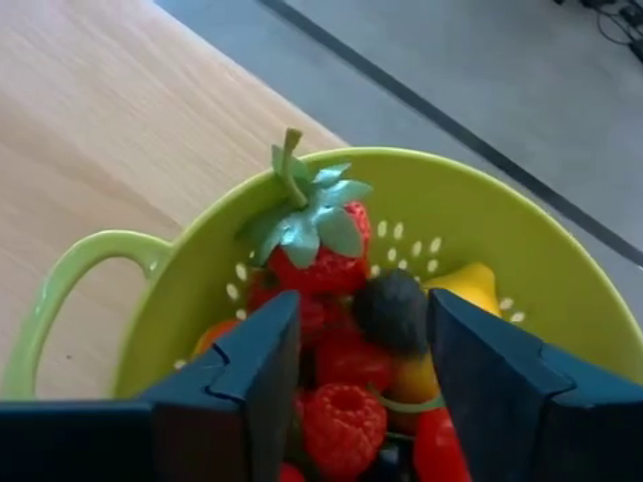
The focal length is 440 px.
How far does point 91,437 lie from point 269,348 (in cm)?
4.1

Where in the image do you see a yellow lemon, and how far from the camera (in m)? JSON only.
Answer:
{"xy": [474, 284], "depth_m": 0.152}

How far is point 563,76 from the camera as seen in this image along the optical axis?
1.92m

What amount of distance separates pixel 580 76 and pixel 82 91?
2.27 metres

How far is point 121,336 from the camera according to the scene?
0.17 m

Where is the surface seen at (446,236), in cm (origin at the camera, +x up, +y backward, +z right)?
(0.2, -16.0, 4.6)

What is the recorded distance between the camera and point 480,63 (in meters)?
1.83

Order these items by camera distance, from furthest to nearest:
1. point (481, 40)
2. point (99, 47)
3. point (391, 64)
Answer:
1. point (481, 40)
2. point (391, 64)
3. point (99, 47)

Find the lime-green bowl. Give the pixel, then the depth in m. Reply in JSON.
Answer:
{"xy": [548, 268], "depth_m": 0.149}

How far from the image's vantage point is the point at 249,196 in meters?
0.12

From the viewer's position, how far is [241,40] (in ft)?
5.26

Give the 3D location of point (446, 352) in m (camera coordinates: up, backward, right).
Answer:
(-0.023, -0.091, 0.026)

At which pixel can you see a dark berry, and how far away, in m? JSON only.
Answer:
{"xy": [390, 308], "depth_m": 0.141}

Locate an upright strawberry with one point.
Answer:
(312,248)

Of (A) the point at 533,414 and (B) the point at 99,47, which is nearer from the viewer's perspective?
(A) the point at 533,414

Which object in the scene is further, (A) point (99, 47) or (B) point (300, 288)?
(A) point (99, 47)

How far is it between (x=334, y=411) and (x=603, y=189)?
76.10 inches

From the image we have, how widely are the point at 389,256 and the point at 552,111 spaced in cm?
197.4

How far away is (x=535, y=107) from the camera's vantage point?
179.9 cm

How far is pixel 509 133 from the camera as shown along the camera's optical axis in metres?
1.71

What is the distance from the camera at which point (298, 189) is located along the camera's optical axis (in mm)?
126
